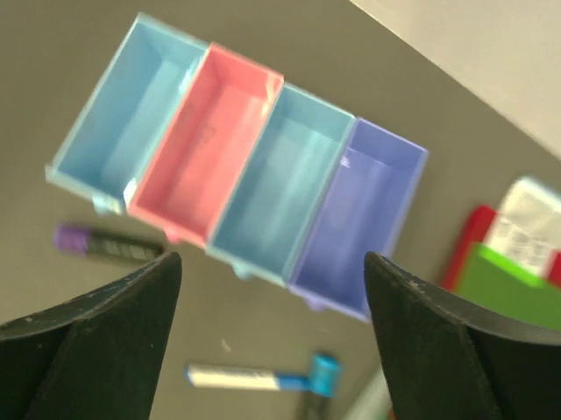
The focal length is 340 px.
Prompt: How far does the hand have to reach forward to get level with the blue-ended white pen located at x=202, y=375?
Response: 0.6 in

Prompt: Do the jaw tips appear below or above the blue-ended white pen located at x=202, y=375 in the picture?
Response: above

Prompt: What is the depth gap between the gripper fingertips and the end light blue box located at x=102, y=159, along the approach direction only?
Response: 7.5 in

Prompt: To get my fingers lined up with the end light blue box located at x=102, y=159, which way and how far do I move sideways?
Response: 7.1 in to the left

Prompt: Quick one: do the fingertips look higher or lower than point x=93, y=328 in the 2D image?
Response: higher

